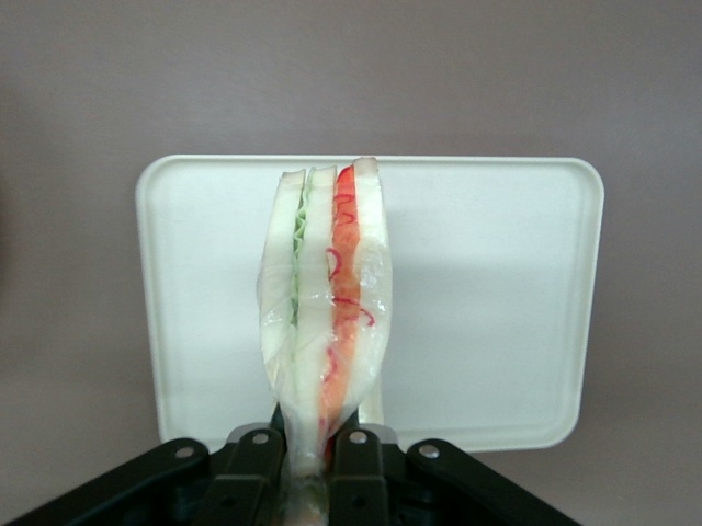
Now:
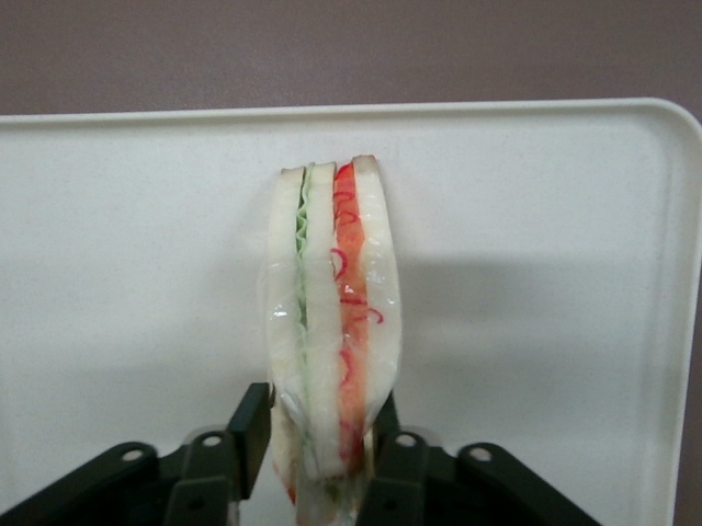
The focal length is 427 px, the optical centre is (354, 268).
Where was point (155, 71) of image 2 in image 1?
[291, 129]
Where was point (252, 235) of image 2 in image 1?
hidden
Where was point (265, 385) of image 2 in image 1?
on the gripper
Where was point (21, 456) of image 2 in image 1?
[188, 366]
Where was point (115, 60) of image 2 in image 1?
[267, 121]
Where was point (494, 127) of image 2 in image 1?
[488, 170]
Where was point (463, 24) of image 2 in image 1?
[473, 110]
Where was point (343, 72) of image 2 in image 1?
[403, 134]
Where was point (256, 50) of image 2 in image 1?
[352, 119]
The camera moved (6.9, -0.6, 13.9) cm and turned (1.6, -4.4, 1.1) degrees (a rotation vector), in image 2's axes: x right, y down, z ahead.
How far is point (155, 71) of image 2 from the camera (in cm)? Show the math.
Same point in image 1: (291, 129)
Lens distortion: small
With the camera's turn undone = (291, 129) rotated by (-1.6, 4.4, -1.1) degrees = (322, 144)
Shift in x = 322 − 155 = 167 px
Pixels from centre = 322 − 354 = -32 px
Depth = (focal length × move right − pixels from centre × move ahead) ÷ shift = (427 × 6.9 − (-32) × 13.9) ÷ 167 = (2946.3 − (-444.8)) ÷ 167 = 3391.1 ÷ 167 = 20.3 cm
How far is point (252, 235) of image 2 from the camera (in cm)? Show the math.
Same point in image 1: hidden, so can't triangulate
Depth by eye ≈ 21.2 cm
